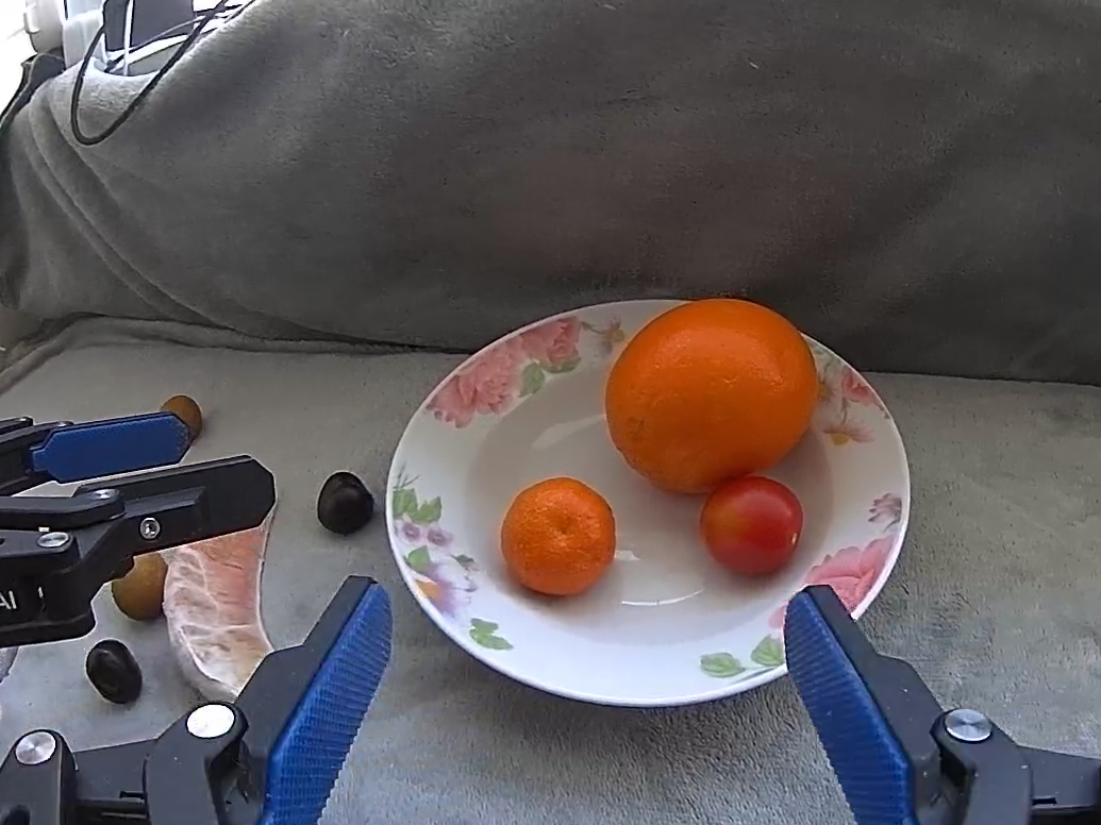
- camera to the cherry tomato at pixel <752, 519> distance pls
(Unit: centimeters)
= 19.6
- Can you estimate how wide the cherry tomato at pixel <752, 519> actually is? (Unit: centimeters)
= 3.3
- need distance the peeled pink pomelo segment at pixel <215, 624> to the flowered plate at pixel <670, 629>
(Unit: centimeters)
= 15.8
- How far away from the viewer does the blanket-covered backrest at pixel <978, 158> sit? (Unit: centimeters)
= 19.8
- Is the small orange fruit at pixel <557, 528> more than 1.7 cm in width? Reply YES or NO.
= YES
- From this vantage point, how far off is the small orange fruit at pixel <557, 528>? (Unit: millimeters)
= 197
